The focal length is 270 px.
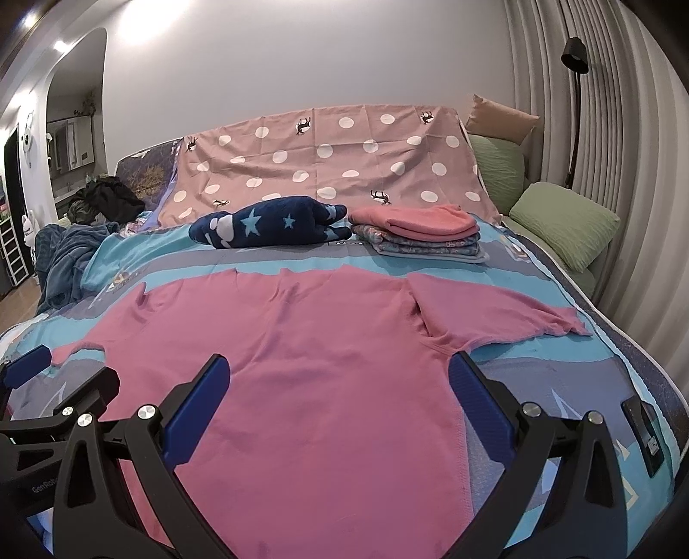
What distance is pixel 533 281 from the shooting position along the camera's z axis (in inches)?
17.71

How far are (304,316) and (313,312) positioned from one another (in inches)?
0.46

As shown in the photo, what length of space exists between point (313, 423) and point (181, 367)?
15.5 cm

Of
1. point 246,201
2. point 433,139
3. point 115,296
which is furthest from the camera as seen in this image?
point 433,139

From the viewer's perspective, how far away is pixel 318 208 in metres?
0.509

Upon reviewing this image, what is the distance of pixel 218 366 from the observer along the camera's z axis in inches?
3.81

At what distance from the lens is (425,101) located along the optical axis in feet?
3.624

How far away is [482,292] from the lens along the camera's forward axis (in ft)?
1.149

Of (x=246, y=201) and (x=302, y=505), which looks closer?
(x=302, y=505)

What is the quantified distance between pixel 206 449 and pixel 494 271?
52.2 cm

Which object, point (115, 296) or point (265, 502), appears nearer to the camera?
point (265, 502)

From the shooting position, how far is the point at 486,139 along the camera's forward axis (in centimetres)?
106.1

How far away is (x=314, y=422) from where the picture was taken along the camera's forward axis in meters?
0.192

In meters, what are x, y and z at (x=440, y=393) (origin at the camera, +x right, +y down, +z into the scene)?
(0.087, 0.100, 0.208)

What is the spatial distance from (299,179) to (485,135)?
980 mm

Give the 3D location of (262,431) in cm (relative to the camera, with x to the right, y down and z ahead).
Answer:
(-6.4, 12.2, 18.2)

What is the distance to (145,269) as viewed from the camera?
512mm

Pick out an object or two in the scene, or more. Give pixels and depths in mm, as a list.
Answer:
- dark blue star blanket (271, 228): 499 mm
